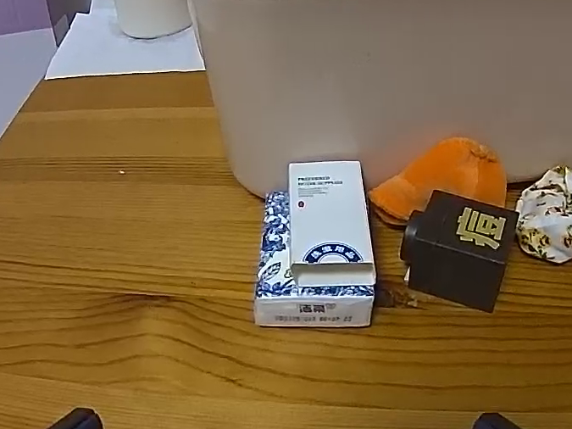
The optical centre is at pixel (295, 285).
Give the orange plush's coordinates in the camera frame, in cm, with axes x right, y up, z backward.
7.6, 4.3, -26.4

